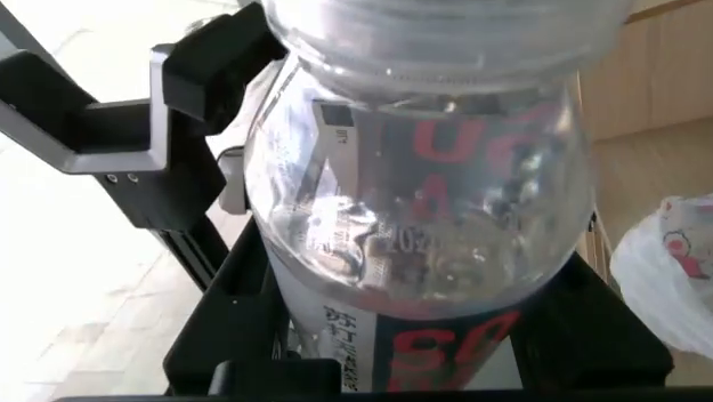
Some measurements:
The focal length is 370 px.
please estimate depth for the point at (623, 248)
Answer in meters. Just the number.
0.530

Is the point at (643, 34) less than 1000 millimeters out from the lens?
yes

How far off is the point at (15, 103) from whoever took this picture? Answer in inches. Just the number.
9.0

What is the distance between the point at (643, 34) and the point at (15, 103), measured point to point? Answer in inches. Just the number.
35.5

